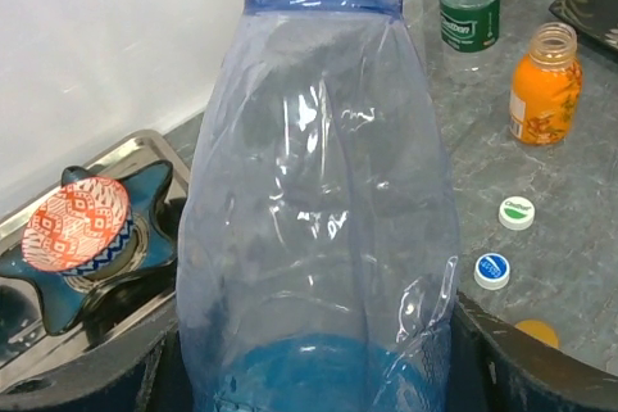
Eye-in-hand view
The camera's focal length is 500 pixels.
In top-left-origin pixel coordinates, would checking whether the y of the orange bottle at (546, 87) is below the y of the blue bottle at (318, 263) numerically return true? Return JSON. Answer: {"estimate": "yes"}
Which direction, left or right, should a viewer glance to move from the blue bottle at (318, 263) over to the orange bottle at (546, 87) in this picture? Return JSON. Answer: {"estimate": "right"}
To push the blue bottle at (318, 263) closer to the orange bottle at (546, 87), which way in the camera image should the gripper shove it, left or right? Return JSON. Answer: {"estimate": "right"}
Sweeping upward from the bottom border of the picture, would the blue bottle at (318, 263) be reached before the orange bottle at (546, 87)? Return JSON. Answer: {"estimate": "yes"}
